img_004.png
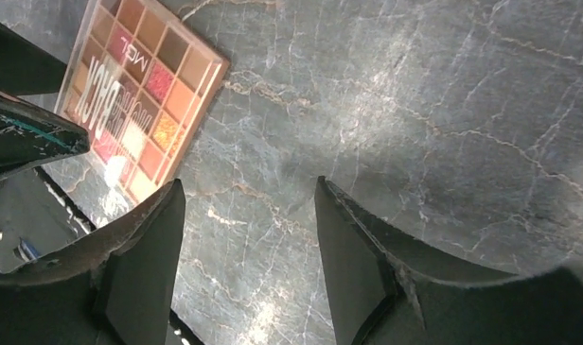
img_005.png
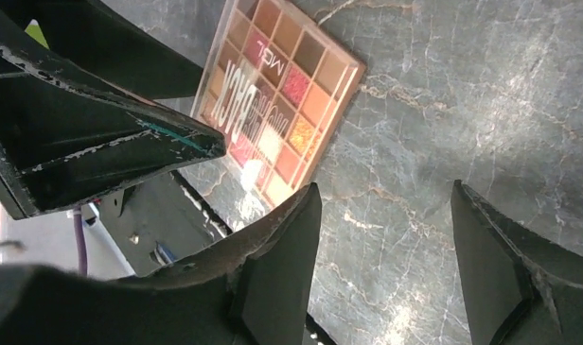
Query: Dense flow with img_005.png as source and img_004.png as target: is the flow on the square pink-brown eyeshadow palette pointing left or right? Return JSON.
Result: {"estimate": "left"}
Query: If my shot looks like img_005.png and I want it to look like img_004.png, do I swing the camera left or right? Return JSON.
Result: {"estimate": "right"}
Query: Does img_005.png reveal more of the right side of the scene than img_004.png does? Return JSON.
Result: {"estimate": "no"}
